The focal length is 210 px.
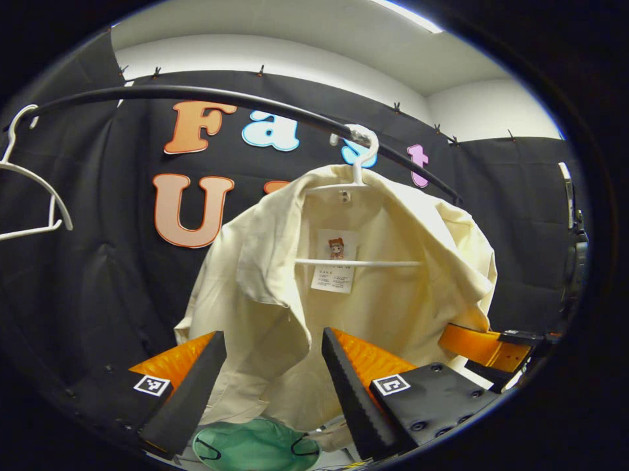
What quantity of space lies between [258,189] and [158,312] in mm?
739

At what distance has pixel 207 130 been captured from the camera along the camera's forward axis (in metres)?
0.648

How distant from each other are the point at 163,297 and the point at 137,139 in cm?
78.7

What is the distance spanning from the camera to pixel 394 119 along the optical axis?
33.92 inches

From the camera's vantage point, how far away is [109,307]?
475 millimetres

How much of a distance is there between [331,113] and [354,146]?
209 mm

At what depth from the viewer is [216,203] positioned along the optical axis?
677mm

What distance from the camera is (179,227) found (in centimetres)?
64.6

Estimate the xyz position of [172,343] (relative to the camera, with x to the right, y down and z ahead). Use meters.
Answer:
(-0.626, 0.578, 0.680)

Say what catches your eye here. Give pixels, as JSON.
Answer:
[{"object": "empty white hanger", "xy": [25, 195]}, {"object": "cream shirt", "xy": [340, 308]}, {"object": "black rail", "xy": [183, 95]}, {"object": "green laundry hamper", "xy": [254, 444]}]

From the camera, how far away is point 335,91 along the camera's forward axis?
785 millimetres

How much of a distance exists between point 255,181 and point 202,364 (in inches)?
28.43

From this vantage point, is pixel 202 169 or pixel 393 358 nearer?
pixel 393 358

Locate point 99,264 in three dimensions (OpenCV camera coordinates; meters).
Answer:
(-0.803, 0.127, 0.469)

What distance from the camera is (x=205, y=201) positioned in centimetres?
66.9

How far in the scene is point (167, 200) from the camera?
2.057 feet

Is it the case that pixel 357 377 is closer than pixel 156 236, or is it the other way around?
pixel 357 377
